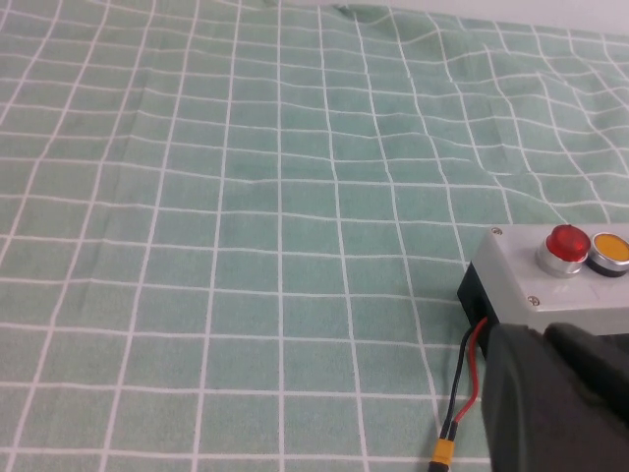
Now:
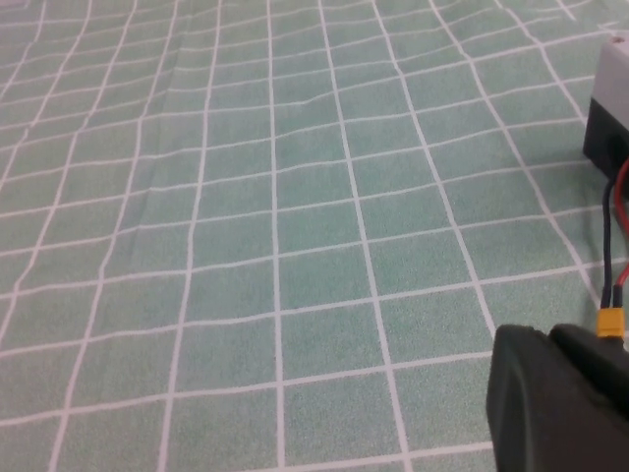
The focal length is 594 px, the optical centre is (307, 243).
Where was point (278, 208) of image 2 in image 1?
[215, 288]
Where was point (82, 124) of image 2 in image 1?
[42, 150]
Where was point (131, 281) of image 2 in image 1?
[78, 334]
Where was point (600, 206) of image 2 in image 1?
[458, 347]
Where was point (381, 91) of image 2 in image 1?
[317, 191]
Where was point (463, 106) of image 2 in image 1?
[378, 225]
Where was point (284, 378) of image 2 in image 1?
[199, 451]
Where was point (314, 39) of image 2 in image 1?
[269, 116]
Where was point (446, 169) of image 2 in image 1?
[355, 283]
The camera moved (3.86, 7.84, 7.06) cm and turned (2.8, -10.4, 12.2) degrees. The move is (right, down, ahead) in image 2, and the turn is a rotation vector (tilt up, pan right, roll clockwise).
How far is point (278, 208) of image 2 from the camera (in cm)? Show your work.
Match in image 1: (215, 288)
Lens distortion: small
With the camera's turn undone = (215, 288) rotated by (-2.8, 10.4, -12.2) degrees = (337, 324)
Shift in y = 324 - 208 = 116 px
Pixels from centre = 324 - 243 = 81 px
Depth = (focal length · move down - pixels from centre · move ahead) / shift = (594 · 7.84 - 81 · 7.06) / 116 = (4656.96 - 571.86) / 116 = 4085.1 / 116 = 35.2 cm
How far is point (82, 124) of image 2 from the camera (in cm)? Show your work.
Match in image 1: (42, 150)
Lens distortion: small
With the camera's turn undone = (42, 150) rotated by (-2.8, 10.4, -12.2) degrees = (153, 227)
Shift in y = 227 - 124 = 103 px
Pixels from centre = 227 - 243 = -16 px
Depth = (focal length · move down - pixels from centre · move ahead) / shift = (594 · 7.84 - (-16) · 7.06) / 103 = (4656.96 - (-112.96)) / 103 = 4769.92 / 103 = 46.3 cm
